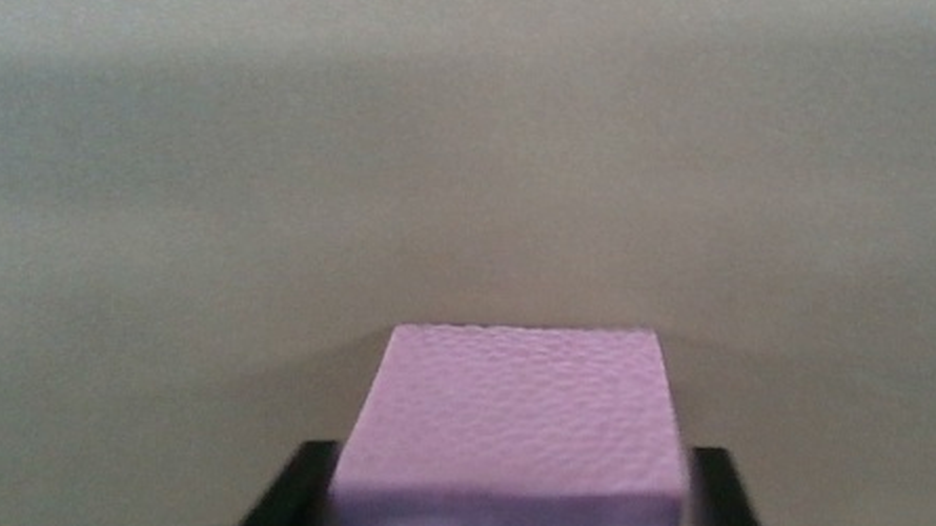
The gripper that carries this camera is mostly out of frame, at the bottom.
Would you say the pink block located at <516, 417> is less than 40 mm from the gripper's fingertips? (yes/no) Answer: yes
